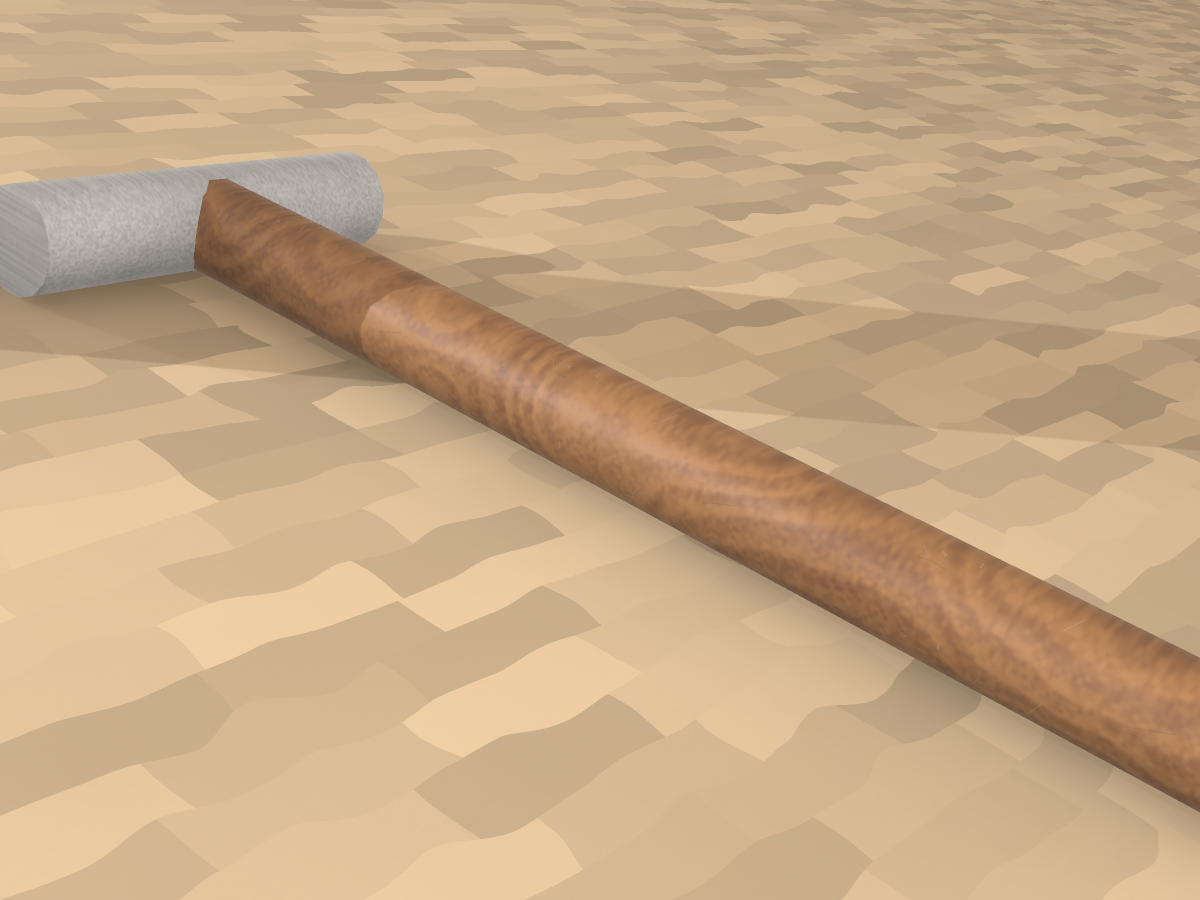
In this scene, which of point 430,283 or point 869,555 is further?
point 430,283

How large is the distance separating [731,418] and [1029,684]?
0.135 m

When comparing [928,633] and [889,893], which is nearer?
[889,893]

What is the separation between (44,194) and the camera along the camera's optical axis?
14.52 inches

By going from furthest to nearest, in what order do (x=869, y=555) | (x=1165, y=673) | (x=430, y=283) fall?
(x=430, y=283), (x=869, y=555), (x=1165, y=673)

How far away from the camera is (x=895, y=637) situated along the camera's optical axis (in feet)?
1.002

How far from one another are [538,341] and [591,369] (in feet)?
0.052

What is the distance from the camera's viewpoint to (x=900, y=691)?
30.2 cm

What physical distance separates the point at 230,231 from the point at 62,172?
10.1cm

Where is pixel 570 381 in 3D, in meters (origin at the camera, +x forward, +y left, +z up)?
(0.343, 0.006, 0.015)

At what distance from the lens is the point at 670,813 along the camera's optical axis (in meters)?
0.252

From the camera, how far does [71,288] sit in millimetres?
381

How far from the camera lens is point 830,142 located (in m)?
0.737

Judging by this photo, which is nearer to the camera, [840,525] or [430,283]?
[840,525]

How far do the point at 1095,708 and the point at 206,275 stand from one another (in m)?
0.250

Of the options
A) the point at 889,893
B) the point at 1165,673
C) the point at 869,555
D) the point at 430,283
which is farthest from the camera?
the point at 430,283

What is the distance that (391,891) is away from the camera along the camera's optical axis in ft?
0.728

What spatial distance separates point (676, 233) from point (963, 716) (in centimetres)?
28.1

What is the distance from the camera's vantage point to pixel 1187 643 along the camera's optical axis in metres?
0.347

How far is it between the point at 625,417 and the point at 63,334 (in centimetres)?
13.3

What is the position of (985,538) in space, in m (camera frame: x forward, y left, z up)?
(0.374, -0.090, -0.021)

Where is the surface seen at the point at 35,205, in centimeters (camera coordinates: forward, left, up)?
(36.5, 12.9, 5.6)

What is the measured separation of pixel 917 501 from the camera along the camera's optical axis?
15.14 inches
